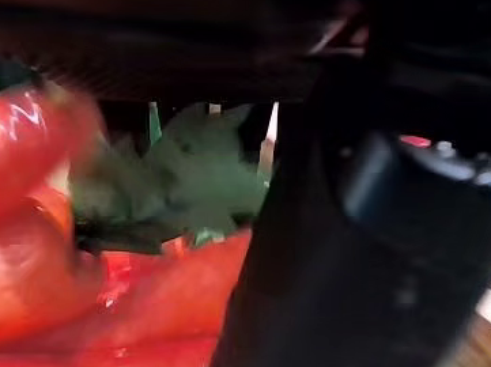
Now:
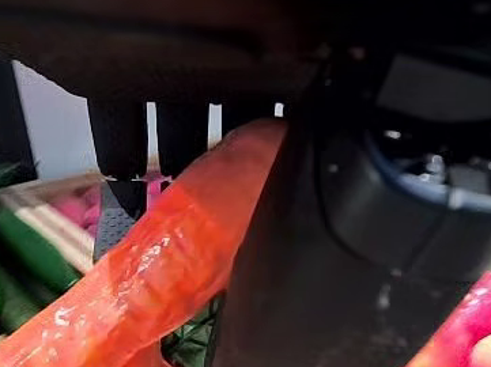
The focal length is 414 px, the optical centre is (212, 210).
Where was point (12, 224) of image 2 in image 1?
hidden
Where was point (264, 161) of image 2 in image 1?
moved
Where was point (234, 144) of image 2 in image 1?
moved
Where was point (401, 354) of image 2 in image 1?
on the gripper
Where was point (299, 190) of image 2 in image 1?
on the gripper
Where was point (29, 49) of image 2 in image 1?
on the gripper
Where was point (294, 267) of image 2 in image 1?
on the gripper
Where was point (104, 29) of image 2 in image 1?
on the gripper
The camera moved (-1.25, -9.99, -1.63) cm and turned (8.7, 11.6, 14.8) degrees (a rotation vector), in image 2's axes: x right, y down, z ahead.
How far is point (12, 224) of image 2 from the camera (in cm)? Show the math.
Same point in image 1: hidden, so can't triangulate
Estimated depth ≈ 42.0 cm
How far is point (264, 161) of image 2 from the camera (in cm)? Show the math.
Same point in image 1: it moved, so can't triangulate
Estimated depth ≈ 7.8 cm
